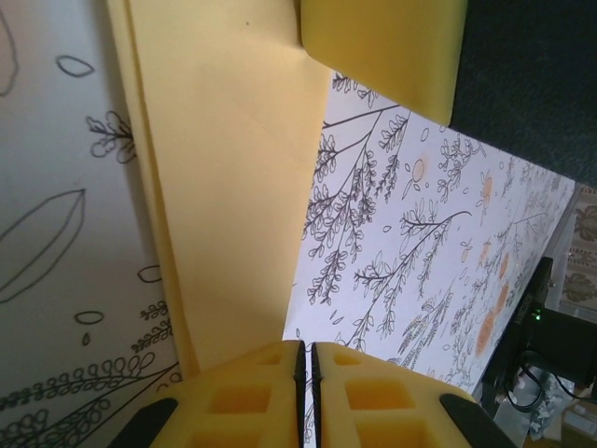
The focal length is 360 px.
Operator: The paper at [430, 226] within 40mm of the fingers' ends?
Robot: nope
